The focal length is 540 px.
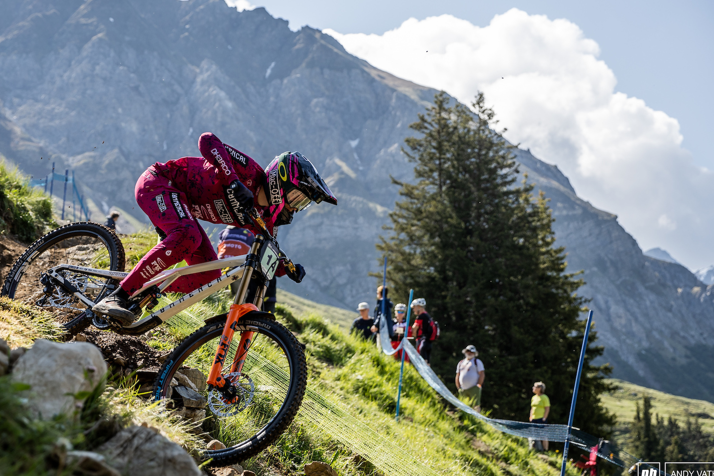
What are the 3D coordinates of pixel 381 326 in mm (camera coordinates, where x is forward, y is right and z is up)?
(12220, 556, -2020)

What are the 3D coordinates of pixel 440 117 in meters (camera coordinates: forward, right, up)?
(33.35, 5.22, 7.49)

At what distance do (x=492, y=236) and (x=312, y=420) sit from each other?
2482 cm

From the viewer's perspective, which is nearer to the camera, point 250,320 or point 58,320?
point 250,320

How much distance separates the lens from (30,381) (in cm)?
238

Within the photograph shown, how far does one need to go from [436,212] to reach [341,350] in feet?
66.4

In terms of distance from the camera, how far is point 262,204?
453cm

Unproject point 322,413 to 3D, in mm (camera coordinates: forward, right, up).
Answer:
(5802, -378, -1898)

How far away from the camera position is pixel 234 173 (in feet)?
14.1

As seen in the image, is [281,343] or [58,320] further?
[58,320]

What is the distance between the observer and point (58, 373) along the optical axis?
2.48 metres

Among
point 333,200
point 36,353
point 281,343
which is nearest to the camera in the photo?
point 36,353

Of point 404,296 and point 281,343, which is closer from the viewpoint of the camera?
point 281,343

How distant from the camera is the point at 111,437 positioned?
2586 mm

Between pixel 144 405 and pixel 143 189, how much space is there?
5.98 ft

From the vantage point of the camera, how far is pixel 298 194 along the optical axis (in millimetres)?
4326

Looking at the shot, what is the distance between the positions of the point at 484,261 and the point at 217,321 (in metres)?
24.8

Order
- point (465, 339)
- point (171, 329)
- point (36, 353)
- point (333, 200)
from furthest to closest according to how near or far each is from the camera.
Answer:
point (465, 339) → point (171, 329) → point (333, 200) → point (36, 353)

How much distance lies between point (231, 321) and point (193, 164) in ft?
5.18

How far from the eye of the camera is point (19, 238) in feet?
25.7

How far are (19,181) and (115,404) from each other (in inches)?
310

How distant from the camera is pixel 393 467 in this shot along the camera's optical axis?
5555 mm

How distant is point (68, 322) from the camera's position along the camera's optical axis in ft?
15.3
